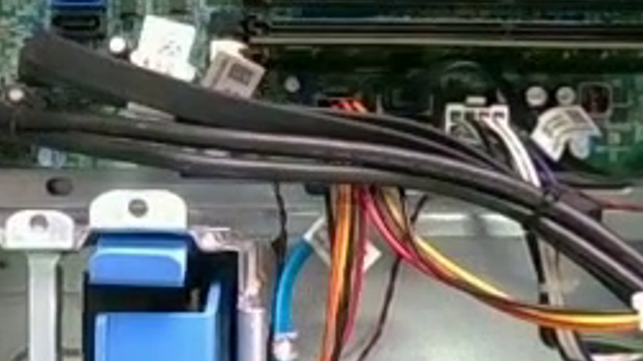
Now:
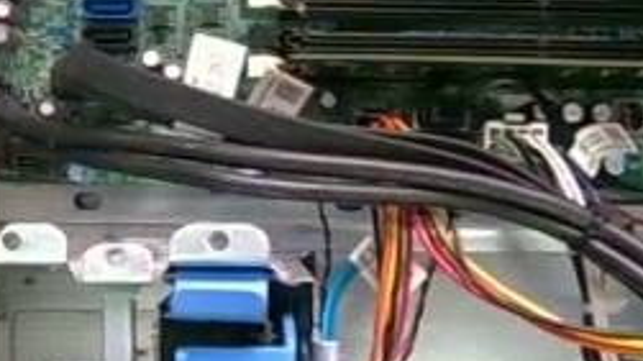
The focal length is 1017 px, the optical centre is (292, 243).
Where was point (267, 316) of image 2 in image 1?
[188, 282]
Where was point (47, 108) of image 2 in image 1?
[16, 94]
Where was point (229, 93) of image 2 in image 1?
[184, 75]
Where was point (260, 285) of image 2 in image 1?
[178, 251]
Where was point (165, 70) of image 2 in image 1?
[129, 55]
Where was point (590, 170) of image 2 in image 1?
[553, 153]
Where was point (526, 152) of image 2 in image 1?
[484, 134]
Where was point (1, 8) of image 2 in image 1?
out of view
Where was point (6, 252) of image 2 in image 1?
out of view
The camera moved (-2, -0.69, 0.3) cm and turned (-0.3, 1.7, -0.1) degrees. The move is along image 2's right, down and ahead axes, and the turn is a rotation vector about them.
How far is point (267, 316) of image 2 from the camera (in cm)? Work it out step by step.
In image 1: (188, 282)
Lens distortion: small
With the camera's turn undone = (188, 282) rotated by (0.3, -1.7, 0.1) degrees = (157, 277)
Disparity in x = 157 - 267 = -110 px
Pixels from centre = 157 - 292 = -135 px
Depth = (focal length × move right - pixels from centre × move ahead) / disparity = (1017 × (-2) - (-135) × 0.3) / (-110) = (-2034 - (-40.5)) / (-110) = -1993.5 / (-110) = 18.1 cm
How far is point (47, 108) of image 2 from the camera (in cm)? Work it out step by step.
In image 1: (16, 94)
Lens distortion: small
With the camera's turn undone = (16, 94) rotated by (0.3, -1.7, 0.1) degrees = (-17, 87)
Disparity in x = -17 - 47 = -64 px
Pixels from centre = -17 - 292 = -309 px
Depth = (focal length × move right - pixels from centre × move ahead) / disparity = (1017 × (-2) - (-309) × 0.3) / (-64) = (-2034 - (-92.7)) / (-64) = -1941.3 / (-64) = 30.3 cm
